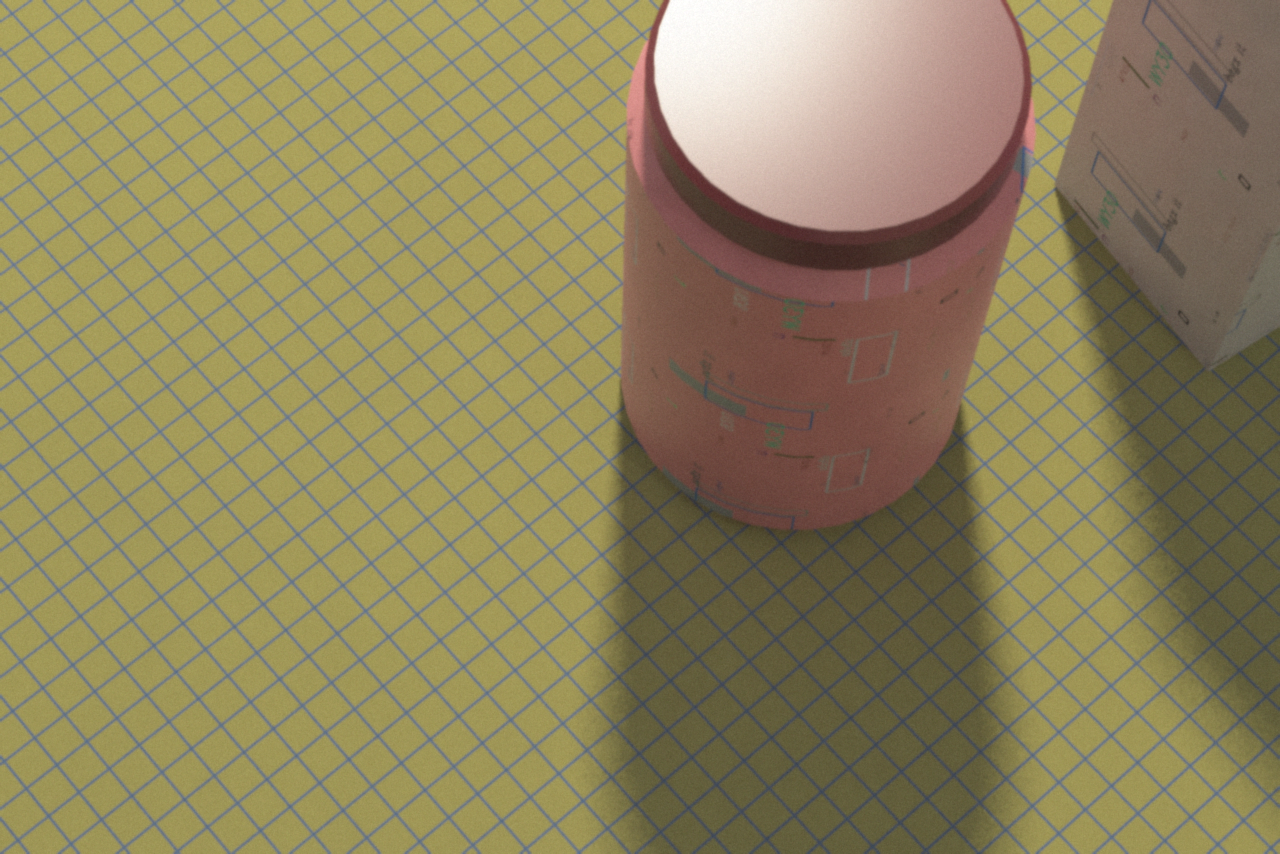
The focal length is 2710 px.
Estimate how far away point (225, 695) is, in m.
0.645
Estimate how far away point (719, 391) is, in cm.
59.9
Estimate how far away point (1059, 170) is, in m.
0.697
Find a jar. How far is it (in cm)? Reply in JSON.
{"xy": [815, 242], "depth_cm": 53.1}
